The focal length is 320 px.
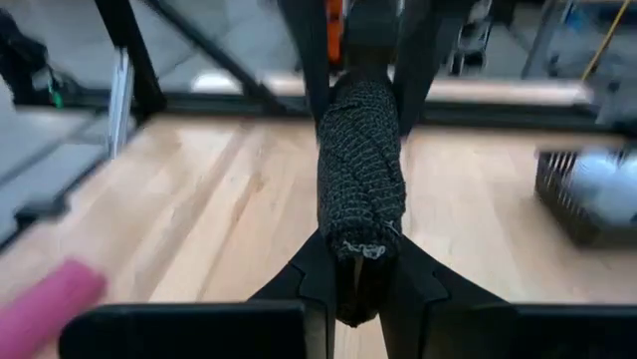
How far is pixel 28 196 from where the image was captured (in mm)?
340

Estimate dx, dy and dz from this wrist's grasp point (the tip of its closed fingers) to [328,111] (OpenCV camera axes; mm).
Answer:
(-8, -43, 3)

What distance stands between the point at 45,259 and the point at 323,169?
31.8 centimetres

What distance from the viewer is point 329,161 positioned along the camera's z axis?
96 millimetres

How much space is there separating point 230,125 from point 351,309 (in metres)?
0.377

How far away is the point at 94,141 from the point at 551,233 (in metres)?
0.516

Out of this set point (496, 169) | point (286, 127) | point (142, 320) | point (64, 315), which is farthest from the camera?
point (286, 127)

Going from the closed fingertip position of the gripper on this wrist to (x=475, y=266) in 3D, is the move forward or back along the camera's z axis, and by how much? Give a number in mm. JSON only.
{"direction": "forward", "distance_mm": 156}

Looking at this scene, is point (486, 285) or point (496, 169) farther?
point (496, 169)

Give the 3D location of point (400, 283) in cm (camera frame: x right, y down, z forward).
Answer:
(1.8, 2.3, 7.2)

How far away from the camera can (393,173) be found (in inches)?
3.54

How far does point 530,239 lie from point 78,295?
37.0cm

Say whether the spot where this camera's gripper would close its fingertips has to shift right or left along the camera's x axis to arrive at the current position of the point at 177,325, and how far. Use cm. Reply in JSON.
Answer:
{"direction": "left", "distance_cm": 2.6}

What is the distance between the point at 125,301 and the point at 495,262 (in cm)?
30.2

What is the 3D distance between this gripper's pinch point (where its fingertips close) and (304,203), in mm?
214

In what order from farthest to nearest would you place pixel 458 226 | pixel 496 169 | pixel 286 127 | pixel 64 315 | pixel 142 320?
pixel 286 127
pixel 496 169
pixel 458 226
pixel 64 315
pixel 142 320

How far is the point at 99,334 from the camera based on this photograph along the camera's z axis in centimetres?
3.6

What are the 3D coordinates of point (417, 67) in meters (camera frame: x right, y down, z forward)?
(0.037, -0.044, 0.122)

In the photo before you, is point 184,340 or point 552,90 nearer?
point 184,340

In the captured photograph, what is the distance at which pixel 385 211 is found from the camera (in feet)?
0.267

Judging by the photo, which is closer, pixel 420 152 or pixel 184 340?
pixel 184 340

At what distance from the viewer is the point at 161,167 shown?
368 mm

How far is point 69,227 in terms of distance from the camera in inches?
12.16

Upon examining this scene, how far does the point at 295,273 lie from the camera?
0.070 metres

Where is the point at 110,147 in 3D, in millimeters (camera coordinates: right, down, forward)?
(-259, -43, 396)

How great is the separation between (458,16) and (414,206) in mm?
215

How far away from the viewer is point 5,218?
0.320 metres
